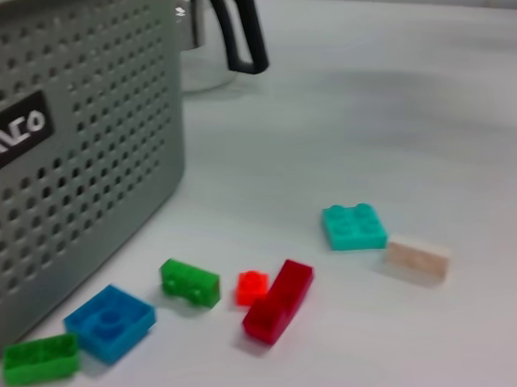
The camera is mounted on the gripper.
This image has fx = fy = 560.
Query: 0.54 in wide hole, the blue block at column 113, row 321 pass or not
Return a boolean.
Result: false
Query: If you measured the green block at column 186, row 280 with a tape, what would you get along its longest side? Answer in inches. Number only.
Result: 1.3
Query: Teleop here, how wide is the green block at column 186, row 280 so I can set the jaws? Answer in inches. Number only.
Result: 0.6
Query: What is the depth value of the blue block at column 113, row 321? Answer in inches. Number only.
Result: 10.9
